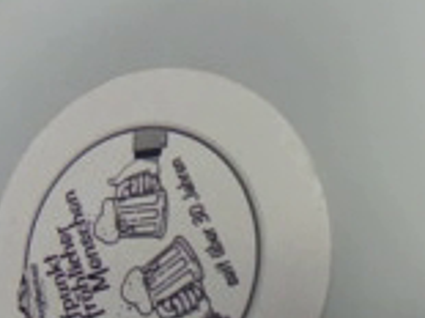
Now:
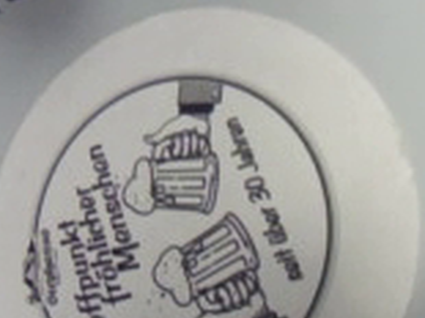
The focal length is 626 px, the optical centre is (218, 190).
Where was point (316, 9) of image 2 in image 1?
[240, 62]
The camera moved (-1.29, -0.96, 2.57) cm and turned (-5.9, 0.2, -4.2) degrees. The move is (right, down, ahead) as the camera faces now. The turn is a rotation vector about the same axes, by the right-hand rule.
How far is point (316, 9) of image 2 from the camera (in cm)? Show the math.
In image 1: (240, 62)
Lens distortion: too large to triangulate
Depth by eye ≈ 12.8 cm
